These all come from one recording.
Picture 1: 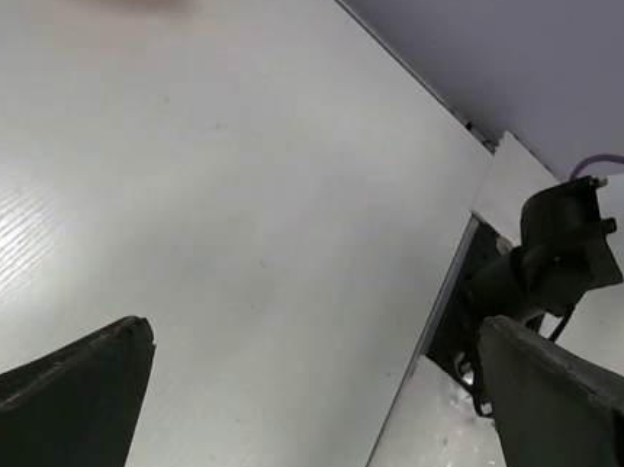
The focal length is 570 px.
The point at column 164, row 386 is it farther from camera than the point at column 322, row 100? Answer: no
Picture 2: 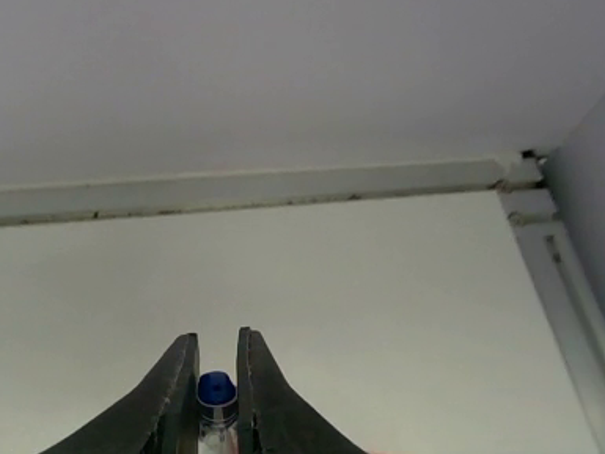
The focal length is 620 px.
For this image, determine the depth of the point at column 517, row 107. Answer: about 46 cm
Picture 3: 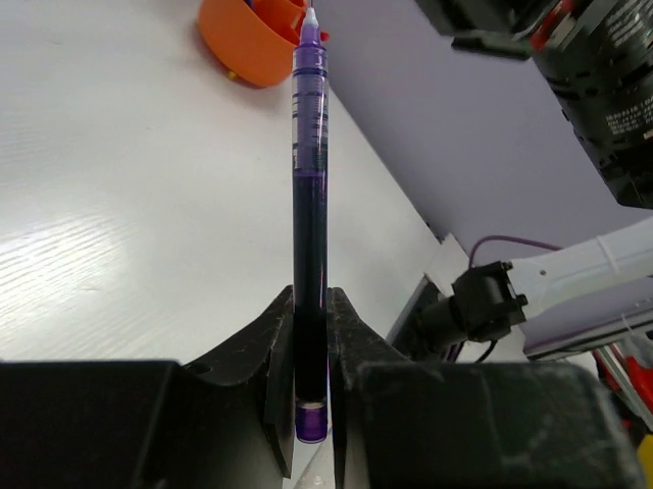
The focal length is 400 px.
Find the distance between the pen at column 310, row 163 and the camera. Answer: about 10 cm
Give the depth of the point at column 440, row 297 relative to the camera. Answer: about 65 cm
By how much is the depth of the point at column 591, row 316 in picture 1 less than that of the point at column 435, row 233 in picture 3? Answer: 19 cm
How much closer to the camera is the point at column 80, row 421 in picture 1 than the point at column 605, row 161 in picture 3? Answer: 13 cm
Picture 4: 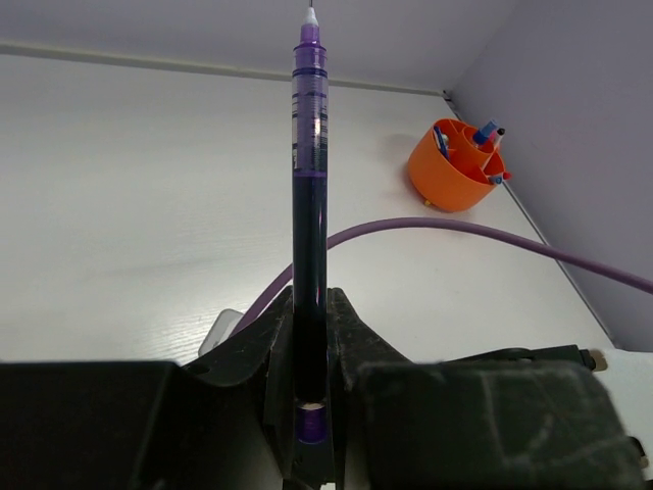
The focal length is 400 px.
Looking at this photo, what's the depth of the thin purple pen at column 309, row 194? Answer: about 11 cm
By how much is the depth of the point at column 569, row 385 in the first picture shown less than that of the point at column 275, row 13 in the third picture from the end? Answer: 25 cm
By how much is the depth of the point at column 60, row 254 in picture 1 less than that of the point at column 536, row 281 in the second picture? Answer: 11 cm
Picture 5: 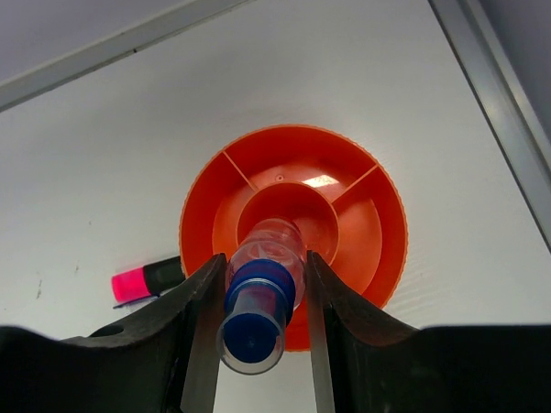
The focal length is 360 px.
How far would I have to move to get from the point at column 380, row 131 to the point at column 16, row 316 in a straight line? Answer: about 39 cm
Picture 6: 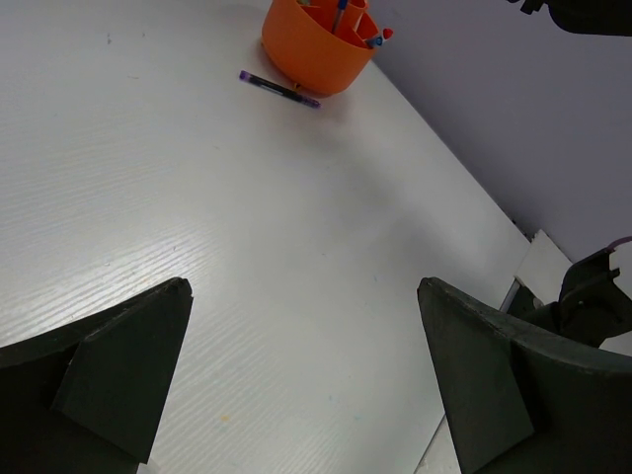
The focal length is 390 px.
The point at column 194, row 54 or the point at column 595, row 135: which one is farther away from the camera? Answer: the point at column 595, row 135
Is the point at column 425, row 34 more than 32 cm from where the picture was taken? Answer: yes
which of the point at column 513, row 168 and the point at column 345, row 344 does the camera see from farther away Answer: the point at column 513, row 168
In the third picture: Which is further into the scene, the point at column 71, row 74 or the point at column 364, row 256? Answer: the point at column 364, row 256
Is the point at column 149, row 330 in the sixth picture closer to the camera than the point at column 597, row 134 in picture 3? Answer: yes
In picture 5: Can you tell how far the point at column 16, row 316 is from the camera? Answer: about 35 cm
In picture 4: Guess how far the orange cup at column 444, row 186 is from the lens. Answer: about 64 cm
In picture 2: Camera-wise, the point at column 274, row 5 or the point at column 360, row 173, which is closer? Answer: the point at column 274, row 5
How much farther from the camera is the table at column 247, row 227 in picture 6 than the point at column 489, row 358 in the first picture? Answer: 22 cm
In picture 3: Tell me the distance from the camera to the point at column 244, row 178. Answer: about 47 cm
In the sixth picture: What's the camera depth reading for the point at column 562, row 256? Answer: about 69 cm
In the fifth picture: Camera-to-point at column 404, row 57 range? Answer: about 34 cm
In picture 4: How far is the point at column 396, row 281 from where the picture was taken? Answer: about 57 cm
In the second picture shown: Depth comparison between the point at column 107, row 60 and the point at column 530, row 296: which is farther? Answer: the point at column 530, row 296
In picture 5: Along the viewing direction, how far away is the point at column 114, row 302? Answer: about 34 cm
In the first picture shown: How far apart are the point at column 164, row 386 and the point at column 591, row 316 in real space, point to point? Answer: about 50 cm
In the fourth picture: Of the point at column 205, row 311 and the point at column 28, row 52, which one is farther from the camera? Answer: the point at column 28, row 52
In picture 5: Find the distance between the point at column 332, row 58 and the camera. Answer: about 35 cm
